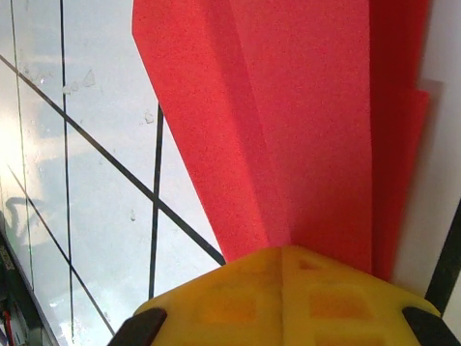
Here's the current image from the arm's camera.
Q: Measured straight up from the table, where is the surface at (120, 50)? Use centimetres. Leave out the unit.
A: 0.0
